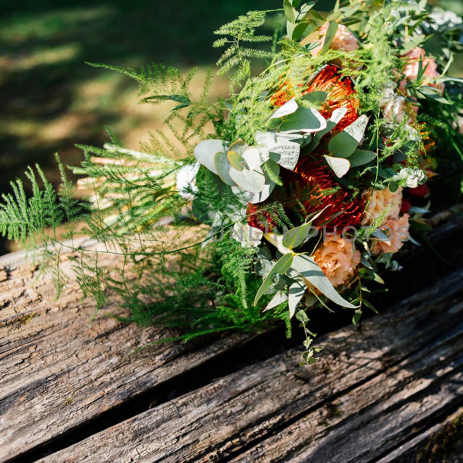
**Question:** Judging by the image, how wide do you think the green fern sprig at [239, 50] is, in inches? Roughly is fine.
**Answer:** I'd put it at 3 in.

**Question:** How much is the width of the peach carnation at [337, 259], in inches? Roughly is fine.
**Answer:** roughly 2 in

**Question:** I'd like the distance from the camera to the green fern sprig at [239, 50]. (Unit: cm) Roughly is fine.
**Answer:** It's about 69 cm away.

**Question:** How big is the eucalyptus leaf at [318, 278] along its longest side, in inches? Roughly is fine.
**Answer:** About 4 in, I think.

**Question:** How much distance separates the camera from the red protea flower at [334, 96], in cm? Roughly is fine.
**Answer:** Depth: 72 cm.

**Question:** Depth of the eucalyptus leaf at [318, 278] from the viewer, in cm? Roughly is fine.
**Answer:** Maybe 68 cm.

